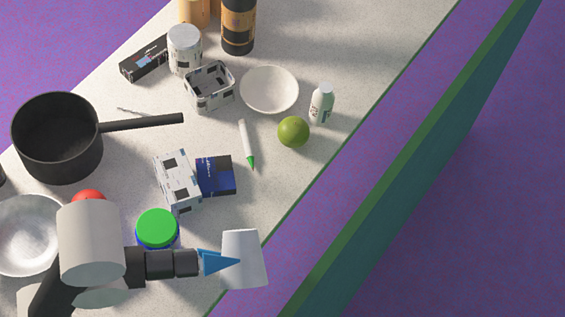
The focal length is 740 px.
The picture puts the box near (145, 59) at a depth of 1.62 m.
The bowl near (269, 89) appears at a camera distance of 1.64 m.
The range from the camera to the spot at pixel (78, 102) is 1.51 m.
The camera is separated from the marker near (247, 142) by 1.55 m.
As the crow flies, the bin near (209, 87) to the bowl near (269, 89) is 0.13 m.
The camera sees the bin near (209, 87) at a depth of 1.63 m.
